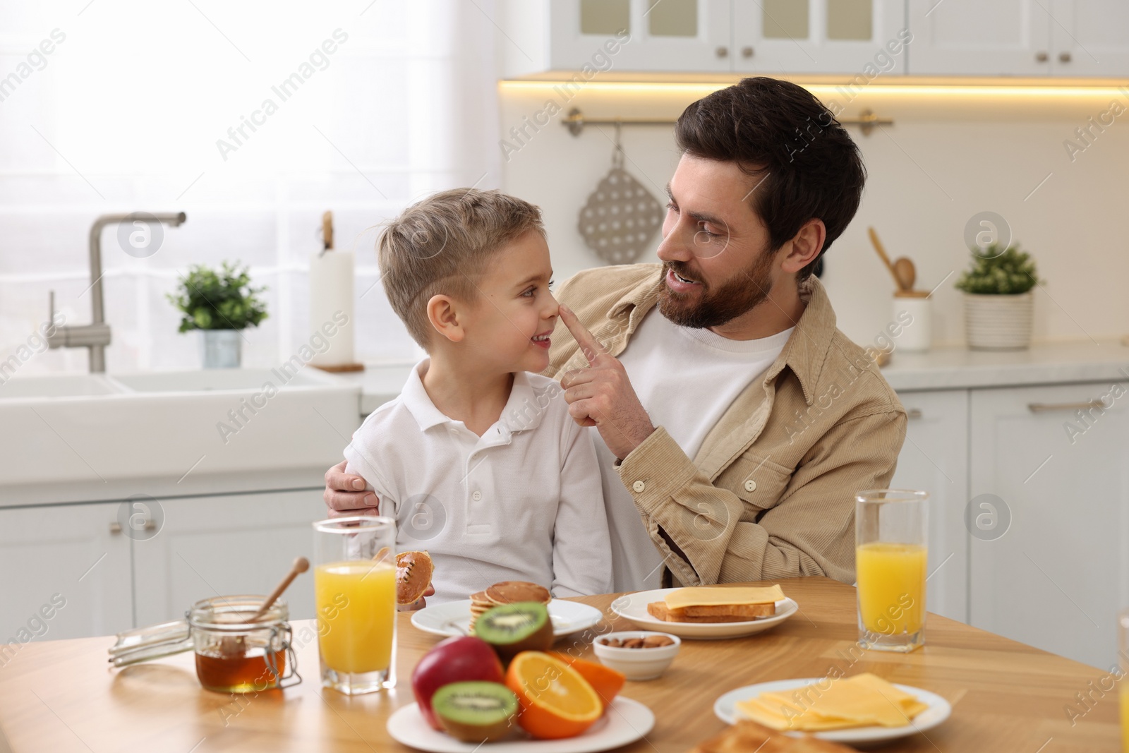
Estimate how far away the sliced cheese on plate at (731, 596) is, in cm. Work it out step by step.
Edges: (663, 599), (783, 591)
Actual size ≈ 10.2 cm
Size in pixels = √((783 − 663)² + (599 − 591)²) = 120 px
Focal length ≈ 2540 px
Distance from the camera = focal length × actual size ÷ size in pixels = 2540 × 10.2 ÷ 120 = 215.9 cm
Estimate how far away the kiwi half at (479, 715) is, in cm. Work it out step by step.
Edges: (432, 709), (518, 709)
Actual size ≈ 6.4 cm
Size in pixels = 518 − 432 = 86 px
Distance from the camera = focal length × actual size ÷ size in pixels = 2540 × 6.4 ÷ 86 = 189.0 cm
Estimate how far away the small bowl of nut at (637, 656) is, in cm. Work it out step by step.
Edges: (593, 649), (679, 649)
Actual size ≈ 6.9 cm
Size in pixels = 679 − 593 = 86 px
Distance from the camera = focal length × actual size ÷ size in pixels = 2540 × 6.9 ÷ 86 = 203.8 cm
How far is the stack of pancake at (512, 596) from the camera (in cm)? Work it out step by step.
Edges: (469, 623), (549, 592)
Actual size ≈ 7.1 cm
Size in pixels = √((549 − 469)² + (623 − 592)²) = 86 px
Distance from the camera = focal length × actual size ÷ size in pixels = 2540 × 7.1 ÷ 86 = 209.7 cm
